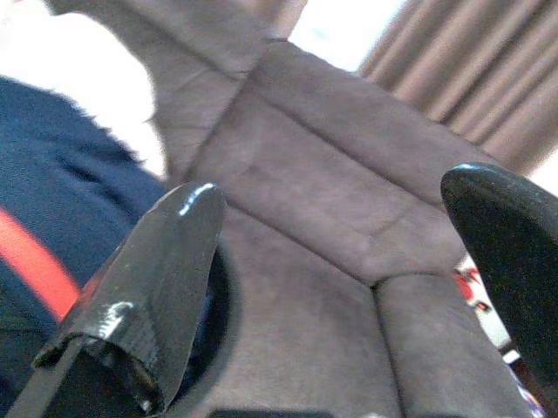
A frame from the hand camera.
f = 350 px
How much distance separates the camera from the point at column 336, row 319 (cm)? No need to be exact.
Somewhere near 81 cm.
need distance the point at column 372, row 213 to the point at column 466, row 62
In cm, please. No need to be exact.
Roughly 50 cm in a straight line.
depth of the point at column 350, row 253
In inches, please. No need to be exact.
Somewhere near 39 in.
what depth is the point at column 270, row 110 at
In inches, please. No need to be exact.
It's about 38 in away.
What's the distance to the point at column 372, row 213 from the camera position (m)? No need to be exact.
Depth: 1.00 m.
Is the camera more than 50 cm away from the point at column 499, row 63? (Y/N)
Y.
